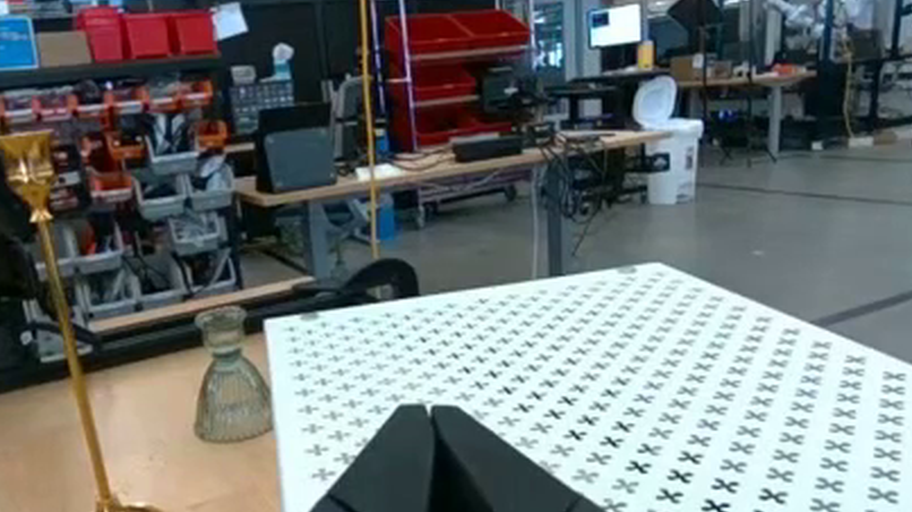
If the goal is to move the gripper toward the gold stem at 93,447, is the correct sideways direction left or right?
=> left
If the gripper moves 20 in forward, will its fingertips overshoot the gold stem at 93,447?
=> yes
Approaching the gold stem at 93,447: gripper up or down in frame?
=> down
